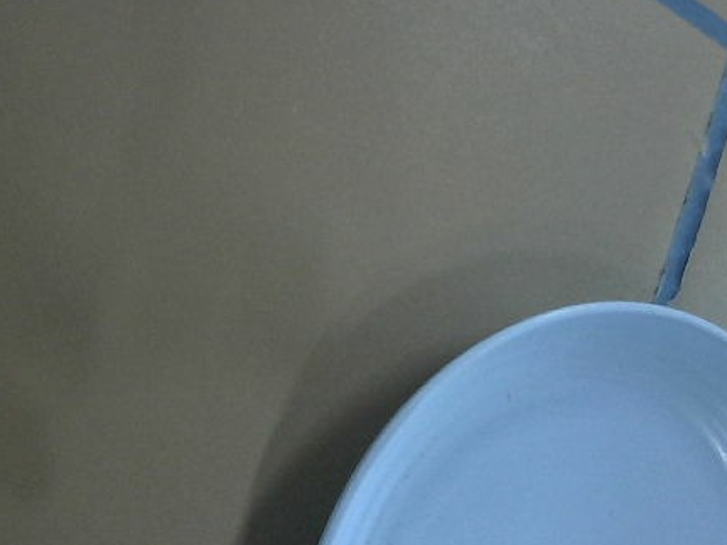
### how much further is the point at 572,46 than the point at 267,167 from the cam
4.2 centimeters.

